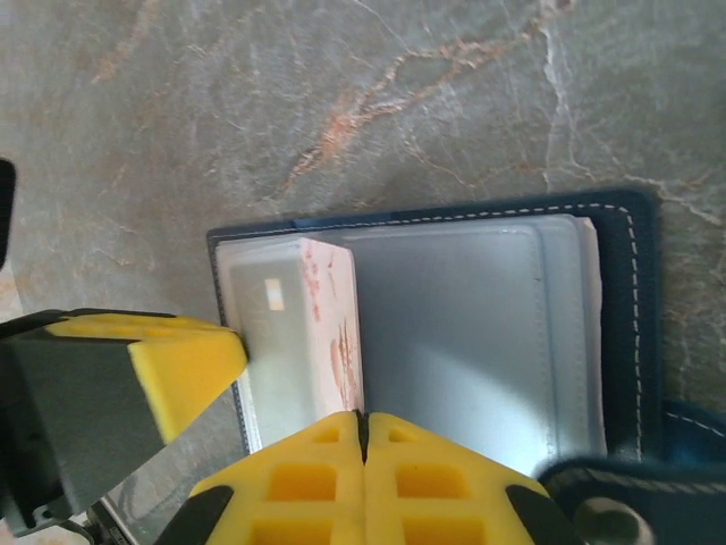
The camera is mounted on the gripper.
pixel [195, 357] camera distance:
6.0 in
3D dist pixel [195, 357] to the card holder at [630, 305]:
5.1 in
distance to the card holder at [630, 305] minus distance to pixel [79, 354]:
-1.9 in
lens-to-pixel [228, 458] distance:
9.0 in
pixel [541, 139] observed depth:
3.6 in
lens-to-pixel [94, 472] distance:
5.4 in
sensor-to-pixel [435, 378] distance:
4.6 in
